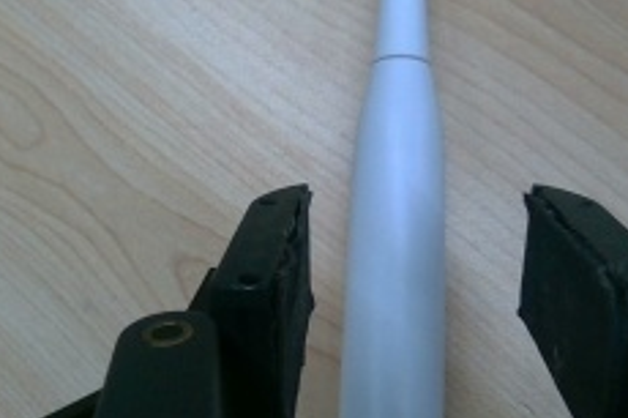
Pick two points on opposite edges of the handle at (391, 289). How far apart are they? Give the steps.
Real span: about 2.3 cm
Edges: (349, 289), (444, 290)
Apparent span = sqrt((444 - 349)^2 + (290 - 289)^2) = 95 px
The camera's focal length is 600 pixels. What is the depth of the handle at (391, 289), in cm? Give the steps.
Depth = focal length * real span / apparent span = 600 * 2.3 / 95 = 14.5 cm
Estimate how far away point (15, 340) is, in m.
0.16
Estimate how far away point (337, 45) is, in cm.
17.4
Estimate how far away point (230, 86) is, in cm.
17.2
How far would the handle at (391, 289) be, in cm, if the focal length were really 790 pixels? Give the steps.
Depth = focal length * real span / apparent span = 790 * 2.3 / 95 = 19.1 cm
